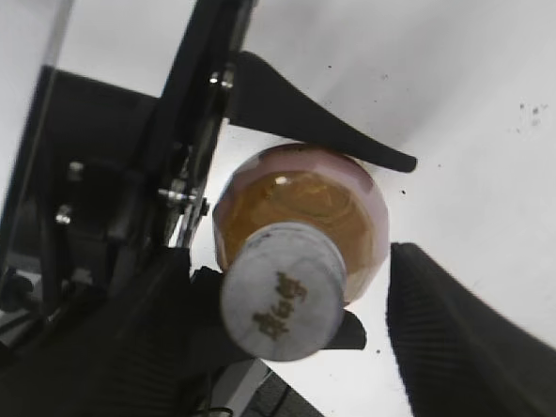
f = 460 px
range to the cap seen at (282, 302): 0.103 m
